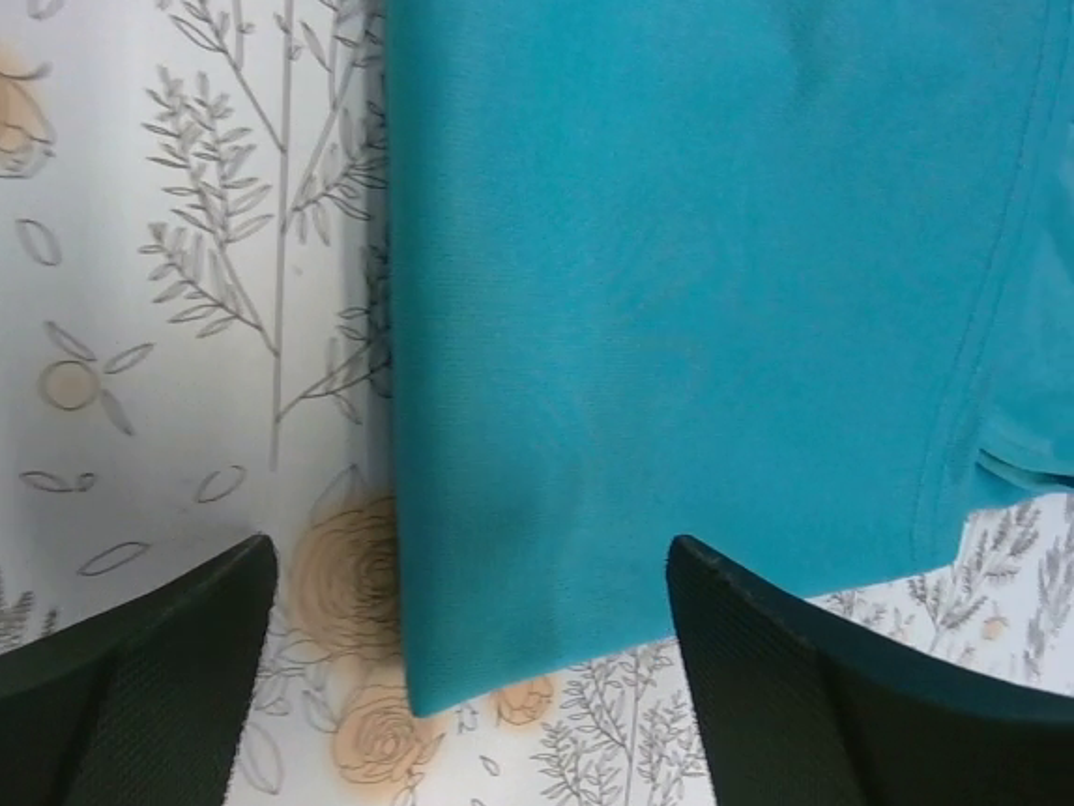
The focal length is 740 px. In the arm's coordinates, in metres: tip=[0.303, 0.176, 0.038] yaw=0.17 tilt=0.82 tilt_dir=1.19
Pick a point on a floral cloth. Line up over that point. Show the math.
Floral cloth: at (135, 356)
Spot straight below the gripper: (446, 537)
Offset right in the image ≈ -0.057 m
Offset up in the image ≈ 0.040 m
Image right, in the arm's axes = (cos(yaw), sin(yaw)) = (cos(0.17), sin(0.17)) = (0.986, 0.169)
Image up, in the arm's axes = (-sin(yaw), cos(yaw)) = (-0.169, 0.986)
Move = offset right * image right + offset up * image up = -0.057 * (0.986, 0.169) + 0.040 * (-0.169, 0.986) = (-0.063, 0.030) m
New position = tip + move = (0.303, 0.176) + (-0.063, 0.030) = (0.240, 0.206) m
Length of the move = sqrt((-0.063)^2 + 0.030^2) = 0.070 m
Already lined up (within 0.02 m)? 0.070 >= 0.02, so no
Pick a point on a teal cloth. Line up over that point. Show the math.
Teal cloth: at (713, 242)
Spot straight below the gripper: (446, 537)
Offset right in the image ≈ 0.076 m
Offset up in the image ≈ 0.065 m
Image right, in the arm's axes = (cos(yaw), sin(yaw)) = (cos(0.17), sin(0.17)) = (0.986, 0.169)
Image up, in the arm's axes = (-sin(yaw), cos(yaw)) = (-0.169, 0.986)
Move = offset right * image right + offset up * image up = 0.076 * (0.986, 0.169) + 0.065 * (-0.169, 0.986) = (0.064, 0.077) m
New position = tip + move = (0.303, 0.176) + (0.064, 0.077) = (0.367, 0.253) m
Length of the move = sqrt(0.064^2 + 0.077^2) = 0.100 m
Already lined up (within 0.02 m)? 0.100 >= 0.02, so no
